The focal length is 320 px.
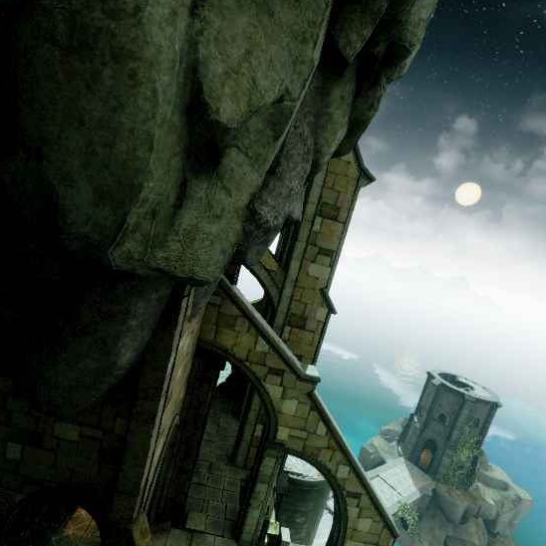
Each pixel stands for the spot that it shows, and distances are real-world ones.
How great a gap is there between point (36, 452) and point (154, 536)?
7296mm

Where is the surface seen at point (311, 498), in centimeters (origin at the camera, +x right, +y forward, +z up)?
(212, 1704, -1255)

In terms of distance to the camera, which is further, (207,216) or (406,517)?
(406,517)

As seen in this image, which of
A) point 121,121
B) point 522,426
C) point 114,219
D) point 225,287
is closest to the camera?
point 121,121

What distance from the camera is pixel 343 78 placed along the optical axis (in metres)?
7.48

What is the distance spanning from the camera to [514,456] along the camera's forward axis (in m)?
69.8

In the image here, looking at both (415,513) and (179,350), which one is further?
(415,513)

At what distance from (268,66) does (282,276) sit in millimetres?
10663

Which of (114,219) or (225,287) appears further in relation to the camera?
(225,287)

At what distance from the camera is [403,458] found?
3477cm

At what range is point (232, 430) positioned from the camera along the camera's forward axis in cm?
1888

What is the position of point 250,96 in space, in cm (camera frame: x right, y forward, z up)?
(-33, 483, 258)

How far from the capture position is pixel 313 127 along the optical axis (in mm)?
7466

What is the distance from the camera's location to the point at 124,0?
140 inches

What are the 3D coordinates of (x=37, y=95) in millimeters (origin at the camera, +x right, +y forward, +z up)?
(-2791, 3841, 2090)

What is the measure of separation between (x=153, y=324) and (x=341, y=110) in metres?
6.43

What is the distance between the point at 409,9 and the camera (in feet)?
22.8

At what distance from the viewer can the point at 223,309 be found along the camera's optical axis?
1083 centimetres

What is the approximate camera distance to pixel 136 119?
402cm

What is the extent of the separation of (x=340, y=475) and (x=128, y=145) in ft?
42.3

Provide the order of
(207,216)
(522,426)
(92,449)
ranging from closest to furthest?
1. (207,216)
2. (92,449)
3. (522,426)

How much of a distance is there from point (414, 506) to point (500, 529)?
1187cm

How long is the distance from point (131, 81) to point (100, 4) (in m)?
0.71
